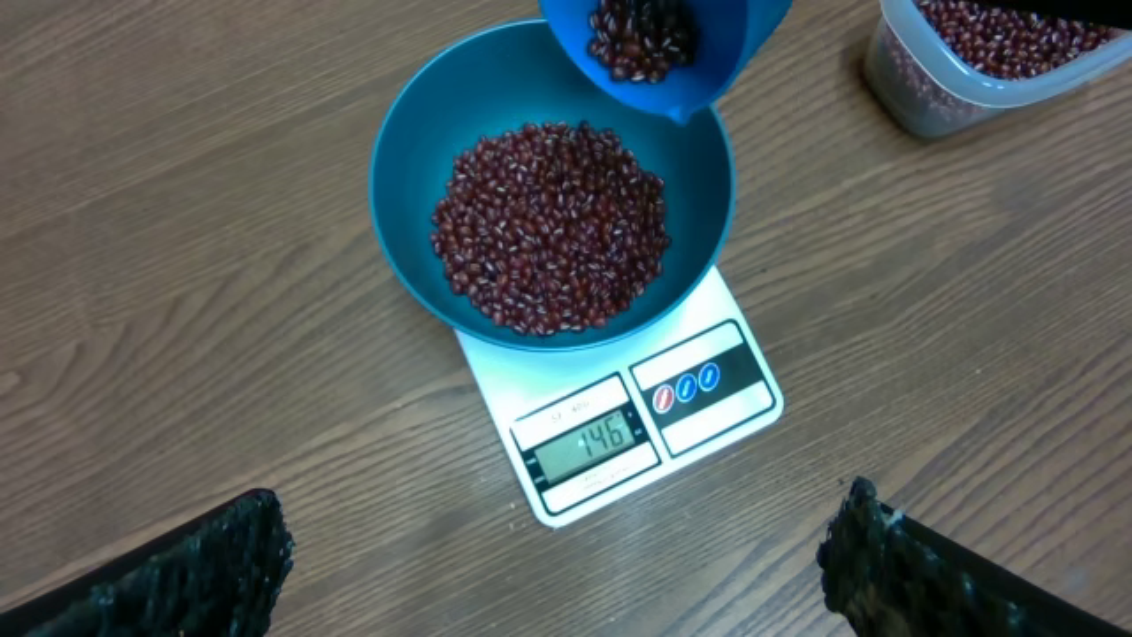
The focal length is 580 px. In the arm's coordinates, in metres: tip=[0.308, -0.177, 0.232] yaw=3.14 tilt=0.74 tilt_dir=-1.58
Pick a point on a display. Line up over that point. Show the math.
Display: pixel (598, 439)
Spot straight below the gripper: (562, 500)
Offset right in the image: about 0.019 m
Offset up in the image: about 0.032 m
Image right, in the arm's axes = (cos(yaw), sin(yaw)) = (cos(3.14), sin(3.14)) = (-1.000, 0.002)
Image up, in the arm's axes = (-sin(yaw), cos(yaw)) = (-0.002, -1.000)
Move = offset right * image right + offset up * image up = 0.019 * (-1.000, 0.002) + 0.032 * (-0.002, -1.000) = (-0.019, -0.032) m
Target = tip + move = (0.308, -0.177) + (-0.019, -0.032) = (0.289, -0.209) m
Length of the move = sqrt((-0.019)^2 + (-0.032)^2) = 0.037 m
Lined up to begin with (within 0.02 m)? 0.037 >= 0.02, so no
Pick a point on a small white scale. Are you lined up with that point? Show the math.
Small white scale: pixel (619, 409)
Spot straight below the gripper: (562, 500)
Offset right in the image: about 0.031 m
Offset up in the image: about 0.048 m
Image right, in the arm's axes = (cos(yaw), sin(yaw)) = (cos(3.14), sin(3.14)) = (-1.000, 0.002)
Image up, in the arm's axes = (-sin(yaw), cos(yaw)) = (-0.002, -1.000)
Move = offset right * image right + offset up * image up = 0.031 * (-1.000, 0.002) + 0.048 * (-0.002, -1.000) = (-0.031, -0.048) m
Target = tip + move = (0.308, -0.177) + (-0.031, -0.048) = (0.277, -0.225) m
Length of the move = sqrt((-0.031)^2 + (-0.048)^2) = 0.057 m
Lined up (within 0.02 m)? 0.057 >= 0.02, so no
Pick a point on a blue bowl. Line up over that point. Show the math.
Blue bowl: pixel (504, 80)
Spot straight below the gripper: (562, 500)
Offset right in the image: about -0.033 m
Offset up in the image: about 0.216 m
Image right, in the arm's axes = (cos(yaw), sin(yaw)) = (cos(3.14), sin(3.14)) = (-1.000, 0.002)
Image up, in the arm's axes = (-sin(yaw), cos(yaw)) = (-0.002, -1.000)
Move = offset right * image right + offset up * image up = -0.033 * (-1.000, 0.002) + 0.216 * (-0.002, -1.000) = (0.033, -0.216) m
Target = tip + move = (0.308, -0.177) + (0.033, -0.216) = (0.341, -0.393) m
Length of the move = sqrt(0.033^2 + (-0.216)^2) = 0.219 m
Lined up to begin with (within 0.02 m)? 0.219 >= 0.02, so no
